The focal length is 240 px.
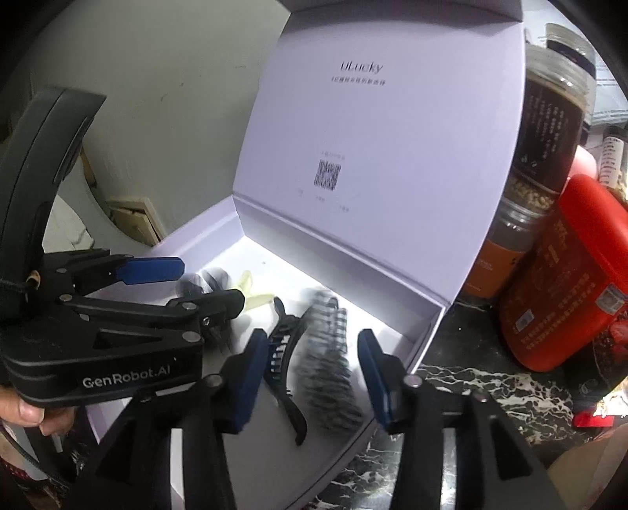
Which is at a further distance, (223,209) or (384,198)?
(223,209)

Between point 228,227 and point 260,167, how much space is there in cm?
7.9

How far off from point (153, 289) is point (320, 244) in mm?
170

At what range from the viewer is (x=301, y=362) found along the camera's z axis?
163 millimetres

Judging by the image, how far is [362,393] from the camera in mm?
149

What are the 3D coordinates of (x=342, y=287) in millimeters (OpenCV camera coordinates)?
(25, 13, 197)

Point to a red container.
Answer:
(565, 275)

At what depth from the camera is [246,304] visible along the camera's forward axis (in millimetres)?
208

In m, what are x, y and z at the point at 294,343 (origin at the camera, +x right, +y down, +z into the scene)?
(-0.012, 0.052, 0.168)

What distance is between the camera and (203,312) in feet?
0.386

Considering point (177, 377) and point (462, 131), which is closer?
point (177, 377)

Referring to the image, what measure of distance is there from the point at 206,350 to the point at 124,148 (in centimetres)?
68.1

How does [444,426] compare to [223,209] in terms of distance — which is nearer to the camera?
[444,426]

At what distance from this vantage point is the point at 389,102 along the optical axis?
0.400ft

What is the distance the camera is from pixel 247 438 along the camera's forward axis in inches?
5.35

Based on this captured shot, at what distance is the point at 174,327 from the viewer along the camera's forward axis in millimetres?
94

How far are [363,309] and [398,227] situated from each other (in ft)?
0.264

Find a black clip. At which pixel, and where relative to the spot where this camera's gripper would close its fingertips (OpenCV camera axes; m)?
(283, 365), offset (-0.021, 0.028, 0.027)

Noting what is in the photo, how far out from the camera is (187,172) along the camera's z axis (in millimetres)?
458

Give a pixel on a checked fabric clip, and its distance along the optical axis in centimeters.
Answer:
(330,373), 14.7 centimeters
